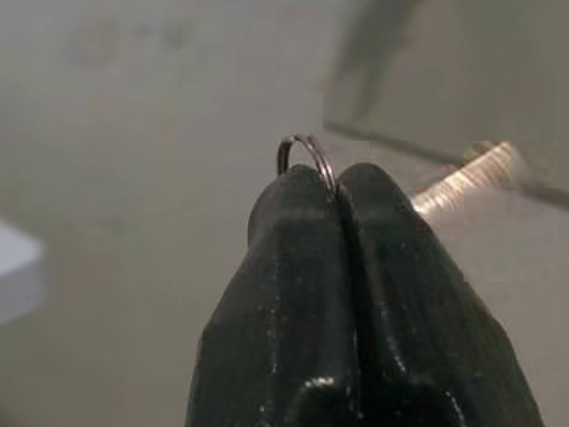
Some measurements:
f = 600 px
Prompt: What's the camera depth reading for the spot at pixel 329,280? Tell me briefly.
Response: Depth: 0.067 meters.

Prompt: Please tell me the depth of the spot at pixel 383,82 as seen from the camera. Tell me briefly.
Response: Roughly 0.356 meters.

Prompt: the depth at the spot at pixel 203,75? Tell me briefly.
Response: 0.440 meters from the camera.

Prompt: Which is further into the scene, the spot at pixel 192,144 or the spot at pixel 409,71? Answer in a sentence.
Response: The spot at pixel 192,144 is the more distant one.

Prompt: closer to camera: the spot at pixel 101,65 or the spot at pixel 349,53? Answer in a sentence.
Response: The spot at pixel 349,53 is closer to the camera.

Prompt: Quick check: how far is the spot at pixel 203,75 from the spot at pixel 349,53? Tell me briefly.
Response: About 0.127 meters.

